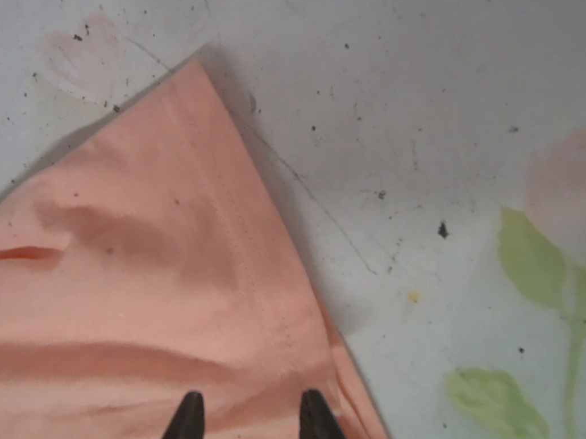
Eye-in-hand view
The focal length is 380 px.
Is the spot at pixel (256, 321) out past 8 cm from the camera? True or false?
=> True.
